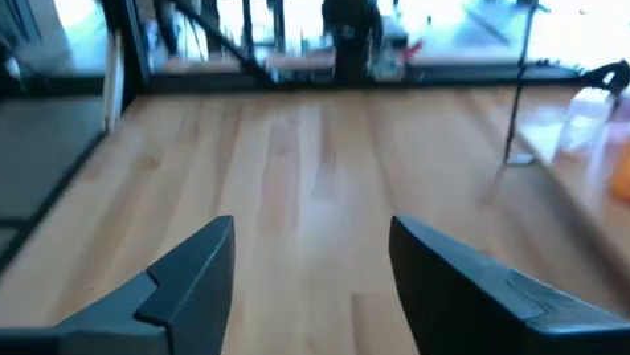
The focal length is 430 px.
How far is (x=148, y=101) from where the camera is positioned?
0.676 metres

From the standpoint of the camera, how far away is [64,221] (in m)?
0.436

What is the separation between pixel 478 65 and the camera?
0.727 m

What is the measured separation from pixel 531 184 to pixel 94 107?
625mm

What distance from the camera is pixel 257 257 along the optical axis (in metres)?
0.400

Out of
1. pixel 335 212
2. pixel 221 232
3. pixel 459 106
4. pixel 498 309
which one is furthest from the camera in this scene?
pixel 459 106

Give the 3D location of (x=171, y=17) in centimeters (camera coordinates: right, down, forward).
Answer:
(-23.5, -26.1, 68.0)

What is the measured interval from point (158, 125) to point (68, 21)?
3451mm

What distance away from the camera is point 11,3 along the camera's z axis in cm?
314.4

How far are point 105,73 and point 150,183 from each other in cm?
30.9

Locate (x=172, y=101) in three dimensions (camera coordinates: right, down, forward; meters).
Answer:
(-0.230, -0.123, 0.675)

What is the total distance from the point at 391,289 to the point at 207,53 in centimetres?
53.9

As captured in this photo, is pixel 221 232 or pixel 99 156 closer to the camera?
pixel 221 232

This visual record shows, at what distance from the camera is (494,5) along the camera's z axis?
11.850ft

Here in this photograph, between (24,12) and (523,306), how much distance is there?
4.123 metres

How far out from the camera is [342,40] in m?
0.675

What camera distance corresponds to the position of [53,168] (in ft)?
1.760

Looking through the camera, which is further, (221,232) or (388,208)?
(388,208)

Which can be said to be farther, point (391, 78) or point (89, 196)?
point (391, 78)

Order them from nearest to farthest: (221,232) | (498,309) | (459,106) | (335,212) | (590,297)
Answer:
(498,309) < (221,232) < (590,297) < (335,212) < (459,106)

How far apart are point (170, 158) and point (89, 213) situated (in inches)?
4.98

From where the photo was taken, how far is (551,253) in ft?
1.333

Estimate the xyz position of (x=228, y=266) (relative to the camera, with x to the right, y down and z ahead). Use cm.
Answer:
(-1.9, 1.9, 9.1)
